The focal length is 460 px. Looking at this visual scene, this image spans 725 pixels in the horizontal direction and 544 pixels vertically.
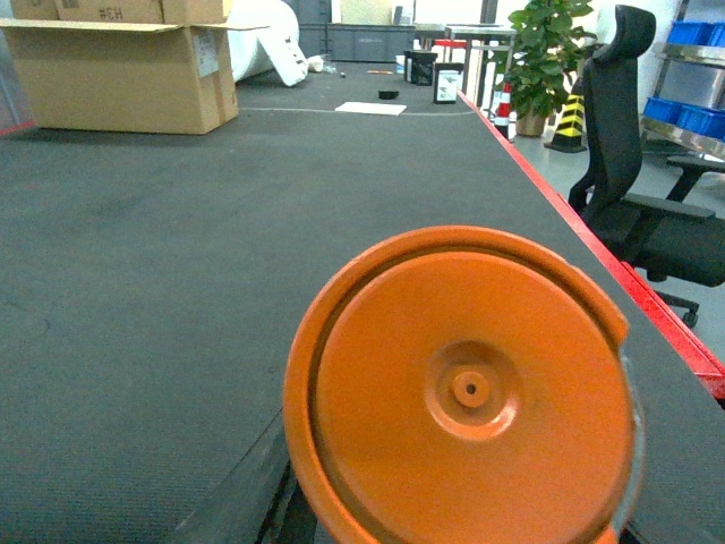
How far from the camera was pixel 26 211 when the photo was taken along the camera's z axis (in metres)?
0.72

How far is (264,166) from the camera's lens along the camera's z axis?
950 millimetres

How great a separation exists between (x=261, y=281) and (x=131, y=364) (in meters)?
0.18

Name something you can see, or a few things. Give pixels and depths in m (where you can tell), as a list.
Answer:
- orange cap (465,391): 0.066 m
- potted plant (544,51)
- black office chair (634,170)

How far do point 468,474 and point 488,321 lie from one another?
22mm

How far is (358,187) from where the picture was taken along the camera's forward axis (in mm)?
860

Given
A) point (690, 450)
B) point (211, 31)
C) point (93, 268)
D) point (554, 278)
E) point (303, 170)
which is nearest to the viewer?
point (554, 278)

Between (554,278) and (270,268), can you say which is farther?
(270,268)

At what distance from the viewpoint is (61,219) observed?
700mm

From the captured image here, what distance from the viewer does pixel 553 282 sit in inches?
2.52

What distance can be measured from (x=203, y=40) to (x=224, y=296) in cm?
88.4

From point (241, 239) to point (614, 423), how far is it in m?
0.63

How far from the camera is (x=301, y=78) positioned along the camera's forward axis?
6.259 feet

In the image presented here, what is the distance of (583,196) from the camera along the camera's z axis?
172.2 cm

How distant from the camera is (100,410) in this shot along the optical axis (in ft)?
1.22

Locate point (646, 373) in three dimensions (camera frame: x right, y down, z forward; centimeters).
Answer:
(26.2, 8.6, 42.9)

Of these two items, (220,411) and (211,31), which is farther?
(211,31)

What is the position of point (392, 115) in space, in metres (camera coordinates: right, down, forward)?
(0.070, -0.526, 1.423)
